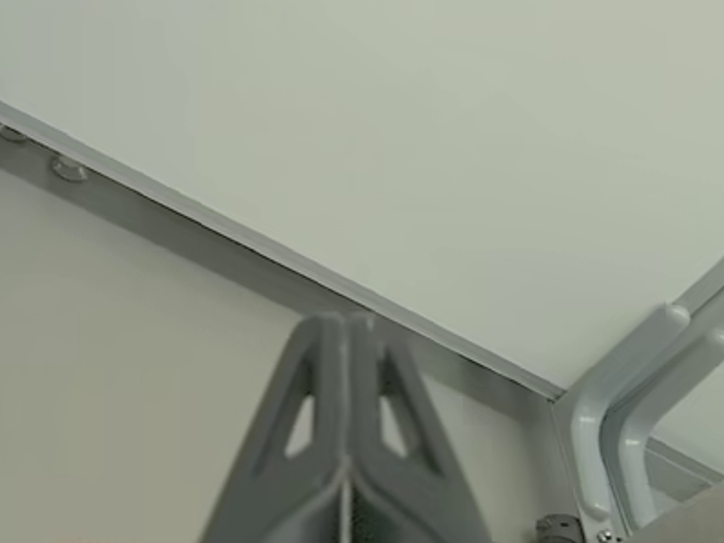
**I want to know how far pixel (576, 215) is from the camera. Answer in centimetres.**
84.9 cm.

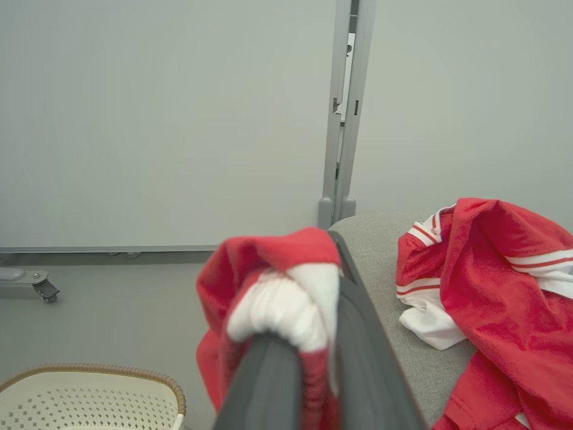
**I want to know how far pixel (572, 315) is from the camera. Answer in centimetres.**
21.6 cm.

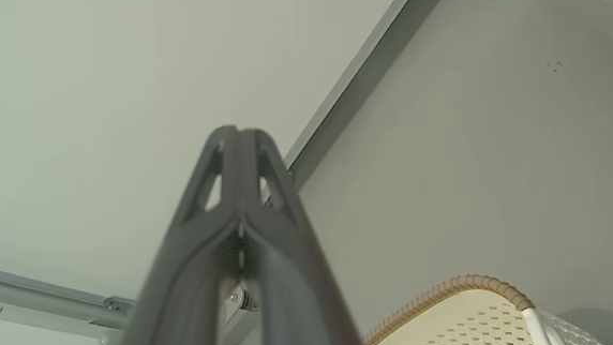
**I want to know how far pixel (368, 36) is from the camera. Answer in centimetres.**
82.3 cm.

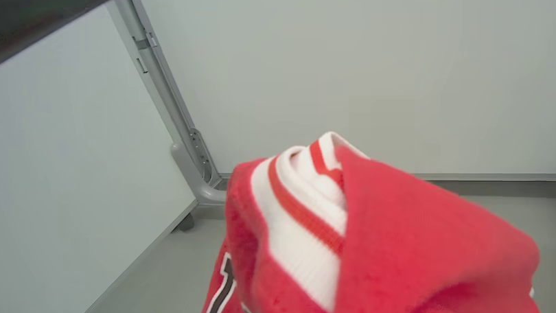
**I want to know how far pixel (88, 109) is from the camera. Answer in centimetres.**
71.9 cm.

